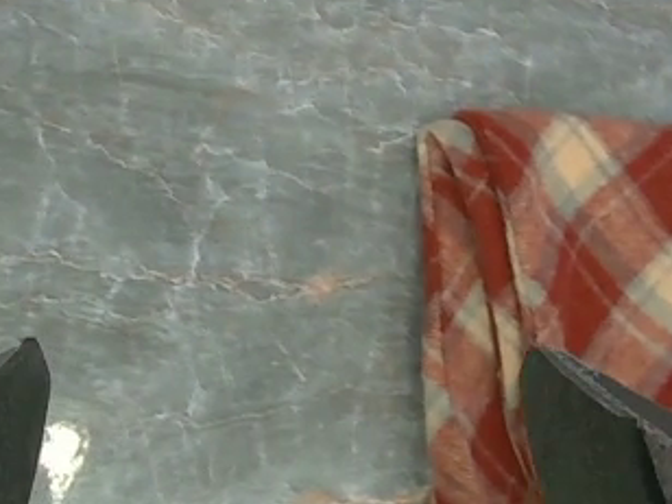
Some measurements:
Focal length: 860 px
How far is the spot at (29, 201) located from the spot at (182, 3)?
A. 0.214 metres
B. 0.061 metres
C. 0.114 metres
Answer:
C.
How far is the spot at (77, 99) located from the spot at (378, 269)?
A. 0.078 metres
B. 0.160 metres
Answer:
B.
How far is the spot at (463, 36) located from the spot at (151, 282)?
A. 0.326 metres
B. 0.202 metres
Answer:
B.
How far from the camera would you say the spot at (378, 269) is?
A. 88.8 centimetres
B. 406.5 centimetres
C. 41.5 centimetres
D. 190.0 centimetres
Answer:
C.
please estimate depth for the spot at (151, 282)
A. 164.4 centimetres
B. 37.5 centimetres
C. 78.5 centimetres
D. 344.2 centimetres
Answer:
B.
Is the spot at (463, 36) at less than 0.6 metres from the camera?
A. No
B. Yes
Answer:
B.
